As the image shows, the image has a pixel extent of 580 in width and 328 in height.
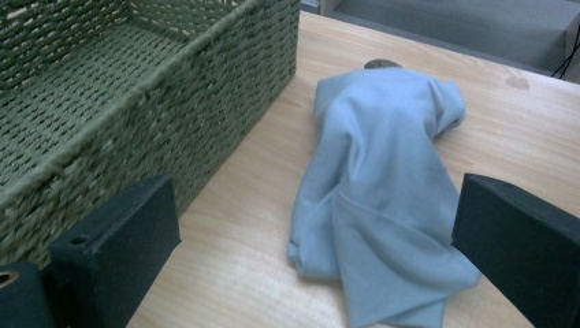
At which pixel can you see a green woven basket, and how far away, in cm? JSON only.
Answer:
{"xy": [103, 123], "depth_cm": 13.9}

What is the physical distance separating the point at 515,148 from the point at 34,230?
37.2 centimetres

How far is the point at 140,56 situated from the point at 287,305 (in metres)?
0.331

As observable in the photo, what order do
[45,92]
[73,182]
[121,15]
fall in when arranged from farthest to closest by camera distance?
[121,15] > [45,92] > [73,182]

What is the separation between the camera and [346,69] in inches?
14.17

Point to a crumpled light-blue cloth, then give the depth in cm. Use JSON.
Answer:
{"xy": [382, 185], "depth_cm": 18.2}

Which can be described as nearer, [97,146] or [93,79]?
[97,146]

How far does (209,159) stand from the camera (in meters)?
0.246

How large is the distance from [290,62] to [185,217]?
0.195m

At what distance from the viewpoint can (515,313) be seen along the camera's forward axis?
20.4cm

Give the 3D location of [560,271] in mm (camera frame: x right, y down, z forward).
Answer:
(55, 22, 60)

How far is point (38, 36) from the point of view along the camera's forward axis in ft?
1.046

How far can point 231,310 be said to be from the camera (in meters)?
0.202

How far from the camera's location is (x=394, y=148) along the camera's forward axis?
18.2 centimetres

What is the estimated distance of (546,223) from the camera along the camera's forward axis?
0.207ft

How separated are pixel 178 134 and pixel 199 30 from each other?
231 millimetres

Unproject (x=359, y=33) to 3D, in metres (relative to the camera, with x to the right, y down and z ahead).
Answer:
(0.095, -0.179, 0.407)

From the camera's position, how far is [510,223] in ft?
0.233

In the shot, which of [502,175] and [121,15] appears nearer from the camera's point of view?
[502,175]
